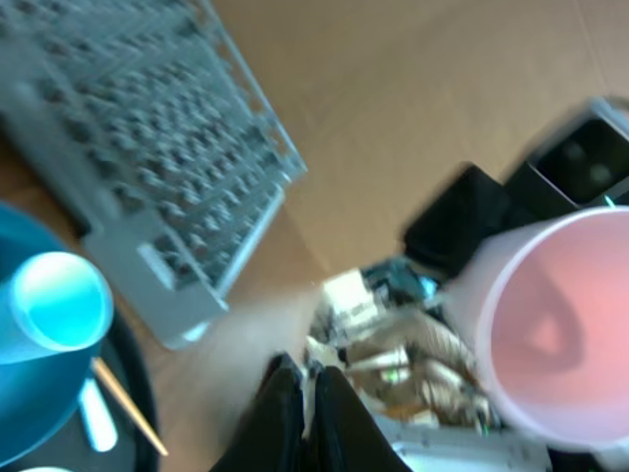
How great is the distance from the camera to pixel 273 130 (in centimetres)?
88.3

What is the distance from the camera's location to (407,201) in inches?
37.37

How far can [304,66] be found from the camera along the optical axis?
850 millimetres

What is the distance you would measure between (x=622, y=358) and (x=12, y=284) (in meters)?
0.356

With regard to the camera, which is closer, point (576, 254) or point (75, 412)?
point (576, 254)

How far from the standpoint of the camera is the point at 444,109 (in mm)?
843

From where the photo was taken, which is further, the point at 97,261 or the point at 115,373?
the point at 97,261

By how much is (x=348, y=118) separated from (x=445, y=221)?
0.678 metres

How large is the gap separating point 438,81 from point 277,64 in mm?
308

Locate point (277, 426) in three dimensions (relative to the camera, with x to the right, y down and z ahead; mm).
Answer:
(-6, 29, 68)

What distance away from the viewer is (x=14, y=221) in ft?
1.201

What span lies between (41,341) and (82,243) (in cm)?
18.8

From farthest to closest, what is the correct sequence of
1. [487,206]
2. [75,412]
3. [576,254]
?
[75,412]
[487,206]
[576,254]

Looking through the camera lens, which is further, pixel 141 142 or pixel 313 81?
pixel 313 81

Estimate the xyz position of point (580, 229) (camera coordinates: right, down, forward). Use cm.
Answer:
(9.0, -0.2, 15.0)

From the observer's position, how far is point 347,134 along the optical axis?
898 millimetres

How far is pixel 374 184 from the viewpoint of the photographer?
3.088 feet

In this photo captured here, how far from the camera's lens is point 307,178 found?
0.956 m

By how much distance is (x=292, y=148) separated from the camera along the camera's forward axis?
89.1 cm

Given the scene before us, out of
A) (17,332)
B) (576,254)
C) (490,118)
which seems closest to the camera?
(576,254)

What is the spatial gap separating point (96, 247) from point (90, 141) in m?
0.115

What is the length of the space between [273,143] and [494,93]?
43.0 cm

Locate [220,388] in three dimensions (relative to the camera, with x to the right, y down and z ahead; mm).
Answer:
(-124, 200, 582)
